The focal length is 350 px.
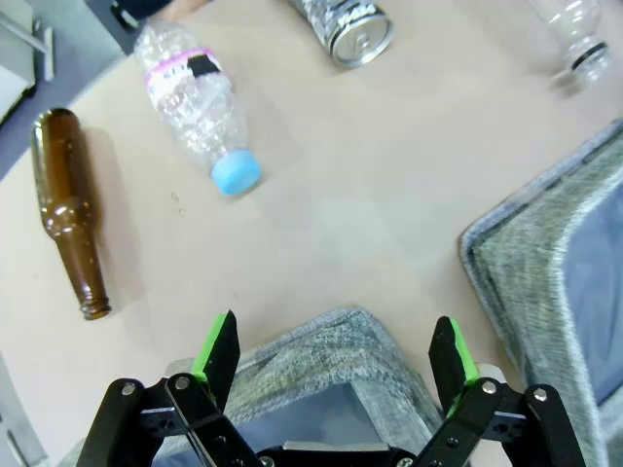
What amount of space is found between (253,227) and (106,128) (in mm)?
181

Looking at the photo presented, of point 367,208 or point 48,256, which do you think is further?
point 48,256

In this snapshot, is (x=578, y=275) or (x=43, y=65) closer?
(x=578, y=275)

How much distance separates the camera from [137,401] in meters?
0.08

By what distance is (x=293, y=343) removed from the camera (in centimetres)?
23.5

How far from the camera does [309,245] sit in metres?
0.25

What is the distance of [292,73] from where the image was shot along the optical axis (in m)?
0.26

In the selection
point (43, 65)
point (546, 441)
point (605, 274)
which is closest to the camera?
point (546, 441)

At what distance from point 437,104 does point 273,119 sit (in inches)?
4.96

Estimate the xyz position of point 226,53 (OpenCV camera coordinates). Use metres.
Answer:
(-0.074, -0.160, 0.271)

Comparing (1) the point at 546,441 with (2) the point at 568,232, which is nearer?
(1) the point at 546,441

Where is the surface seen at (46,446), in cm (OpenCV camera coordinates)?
(-30.3, 23.7, 26.8)

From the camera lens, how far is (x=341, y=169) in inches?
9.80

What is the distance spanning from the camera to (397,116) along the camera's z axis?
0.808ft

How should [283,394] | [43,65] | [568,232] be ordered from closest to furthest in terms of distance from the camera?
[568,232], [283,394], [43,65]

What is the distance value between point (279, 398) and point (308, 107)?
20.5cm

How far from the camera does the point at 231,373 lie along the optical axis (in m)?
0.13

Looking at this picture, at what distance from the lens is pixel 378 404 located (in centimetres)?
13.4

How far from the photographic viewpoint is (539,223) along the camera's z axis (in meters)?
0.15

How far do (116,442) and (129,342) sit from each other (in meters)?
0.22

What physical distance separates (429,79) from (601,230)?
181 mm

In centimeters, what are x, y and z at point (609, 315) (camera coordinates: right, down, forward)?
(23.0, 5.9, 19.8)

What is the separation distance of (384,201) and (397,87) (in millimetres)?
91
